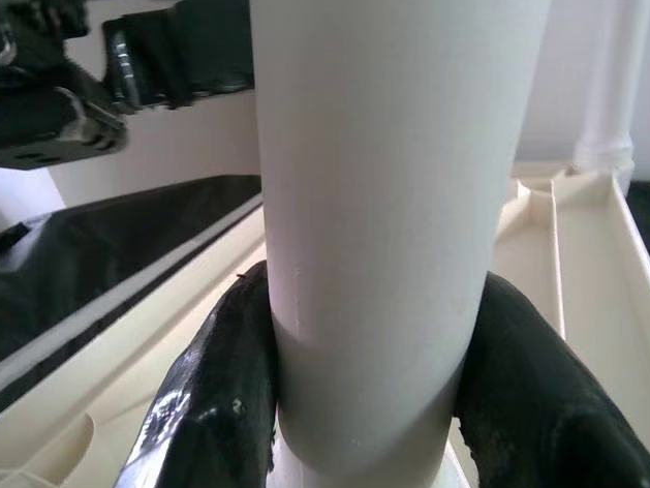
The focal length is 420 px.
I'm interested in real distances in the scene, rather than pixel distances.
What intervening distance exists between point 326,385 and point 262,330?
14 mm

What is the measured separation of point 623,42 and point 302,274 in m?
0.46

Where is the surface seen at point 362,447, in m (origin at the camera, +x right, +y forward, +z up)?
(0.006, 0.069, -0.033)

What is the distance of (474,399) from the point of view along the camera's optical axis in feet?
0.23

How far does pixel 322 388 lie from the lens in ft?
0.22

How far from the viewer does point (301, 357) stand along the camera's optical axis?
66mm

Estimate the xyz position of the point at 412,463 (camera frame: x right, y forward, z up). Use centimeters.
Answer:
(1.5, 7.3, -3.8)

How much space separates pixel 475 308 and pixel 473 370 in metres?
0.01

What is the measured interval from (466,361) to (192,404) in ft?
0.15

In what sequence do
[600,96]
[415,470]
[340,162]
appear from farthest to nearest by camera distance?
[600,96] → [415,470] → [340,162]

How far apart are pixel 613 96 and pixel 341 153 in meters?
0.46

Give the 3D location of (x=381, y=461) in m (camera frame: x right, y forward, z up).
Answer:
(0.010, 0.071, -0.037)

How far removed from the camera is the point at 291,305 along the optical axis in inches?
2.54

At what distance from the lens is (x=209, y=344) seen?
0.211 feet

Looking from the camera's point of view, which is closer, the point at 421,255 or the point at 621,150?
the point at 421,255

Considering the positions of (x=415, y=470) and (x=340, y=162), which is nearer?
(x=340, y=162)

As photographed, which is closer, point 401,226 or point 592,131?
point 401,226

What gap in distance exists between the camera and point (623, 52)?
1.250 feet

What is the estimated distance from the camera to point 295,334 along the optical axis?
6.6 centimetres

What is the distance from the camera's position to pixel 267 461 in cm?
6.3

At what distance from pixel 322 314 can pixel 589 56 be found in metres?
0.46

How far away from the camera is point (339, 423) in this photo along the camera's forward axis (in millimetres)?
68

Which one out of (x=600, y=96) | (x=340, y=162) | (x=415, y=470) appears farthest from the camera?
(x=600, y=96)
